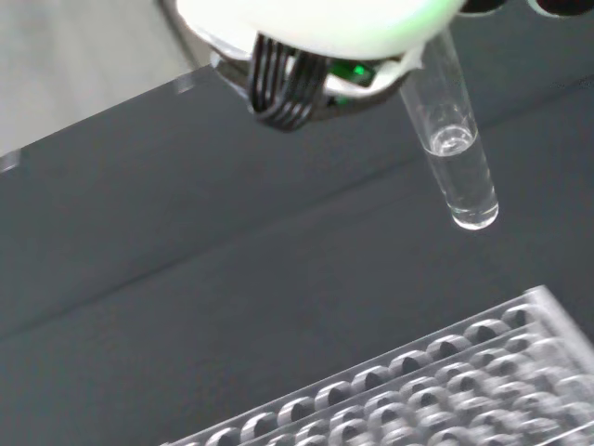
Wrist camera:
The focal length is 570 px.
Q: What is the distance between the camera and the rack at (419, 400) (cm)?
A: ~37.9cm
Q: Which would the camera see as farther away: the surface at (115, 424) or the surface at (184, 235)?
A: the surface at (184, 235)
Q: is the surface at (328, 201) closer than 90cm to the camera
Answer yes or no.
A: yes
